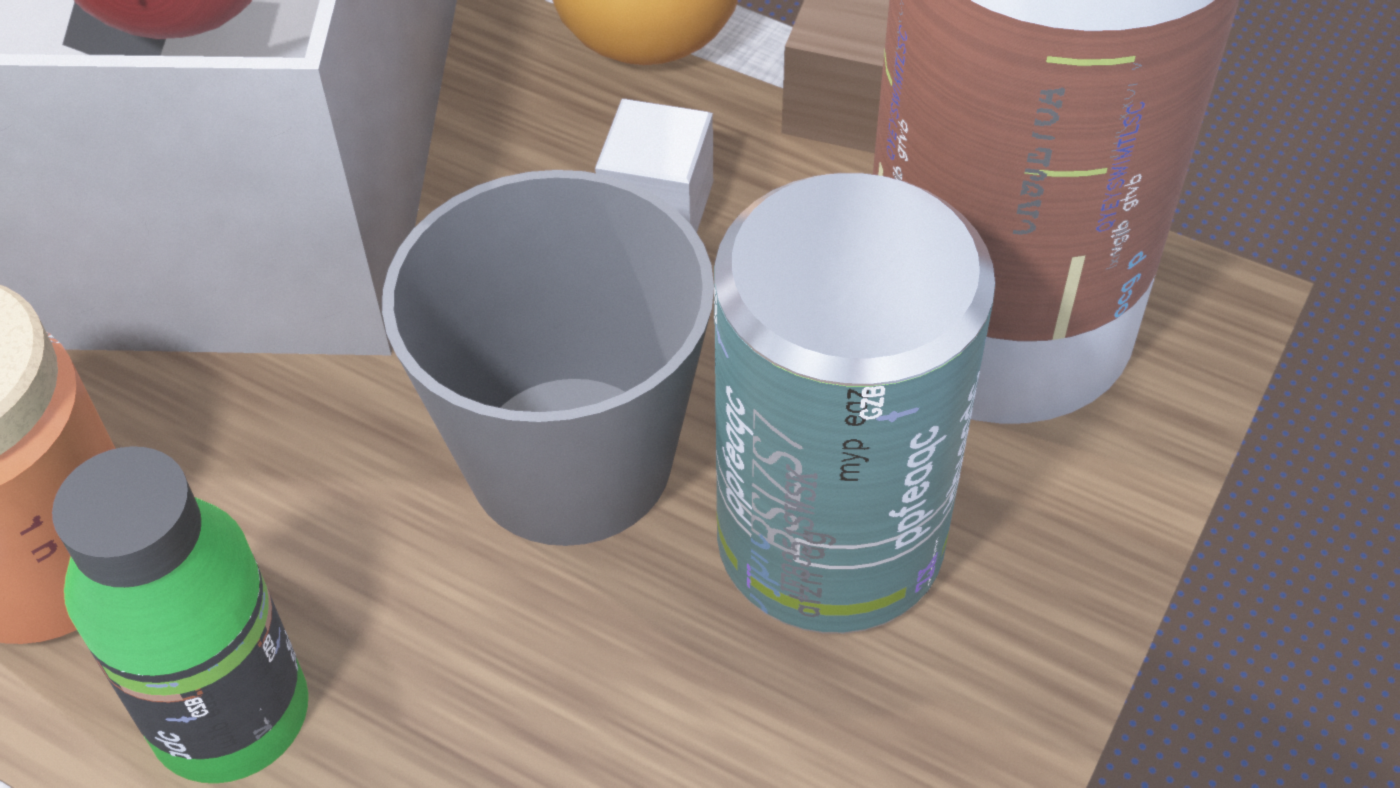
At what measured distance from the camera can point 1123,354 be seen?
515 millimetres

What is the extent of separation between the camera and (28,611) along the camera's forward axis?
45.6cm

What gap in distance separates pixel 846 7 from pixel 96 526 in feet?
1.035

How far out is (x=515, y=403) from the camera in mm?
519

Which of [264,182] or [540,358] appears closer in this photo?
[264,182]

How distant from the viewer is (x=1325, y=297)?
1.690m

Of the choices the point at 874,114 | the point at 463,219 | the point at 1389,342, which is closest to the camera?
the point at 463,219

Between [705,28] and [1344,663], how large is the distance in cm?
107.7

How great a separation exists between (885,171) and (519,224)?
10.5 centimetres

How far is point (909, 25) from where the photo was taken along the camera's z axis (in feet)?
1.402

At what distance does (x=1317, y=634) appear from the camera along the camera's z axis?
57.45 inches

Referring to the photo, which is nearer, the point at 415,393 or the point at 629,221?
the point at 629,221

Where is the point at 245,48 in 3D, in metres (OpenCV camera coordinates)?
(-0.168, -0.127, 0.621)

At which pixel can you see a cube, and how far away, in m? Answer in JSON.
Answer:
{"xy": [835, 72], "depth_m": 0.565}

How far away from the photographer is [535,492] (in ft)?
1.508

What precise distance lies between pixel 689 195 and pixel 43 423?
0.211m

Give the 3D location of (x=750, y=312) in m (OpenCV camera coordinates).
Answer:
(0.012, -0.019, 0.386)

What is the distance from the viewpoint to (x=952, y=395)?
396 millimetres

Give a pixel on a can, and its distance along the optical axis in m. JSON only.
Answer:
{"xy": [844, 395], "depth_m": 0.382}
